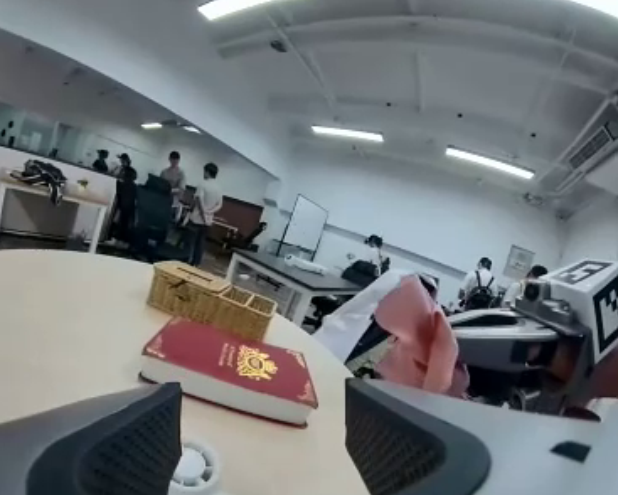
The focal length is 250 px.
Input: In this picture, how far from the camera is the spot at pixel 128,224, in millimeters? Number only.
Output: 2376
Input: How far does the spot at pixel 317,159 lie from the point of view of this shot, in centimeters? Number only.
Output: 541.2
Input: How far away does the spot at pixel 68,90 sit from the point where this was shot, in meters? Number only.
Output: 3.753
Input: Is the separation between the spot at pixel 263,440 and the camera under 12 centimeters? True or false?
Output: False
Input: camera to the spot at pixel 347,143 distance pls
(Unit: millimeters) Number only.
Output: 5069
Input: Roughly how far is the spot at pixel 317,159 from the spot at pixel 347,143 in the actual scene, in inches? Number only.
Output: 28.6
